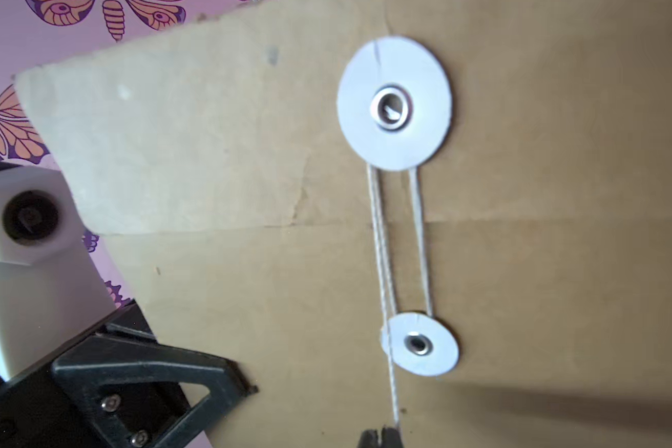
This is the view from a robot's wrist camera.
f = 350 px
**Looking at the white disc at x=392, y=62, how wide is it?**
2.4cm

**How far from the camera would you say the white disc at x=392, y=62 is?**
6.8cm

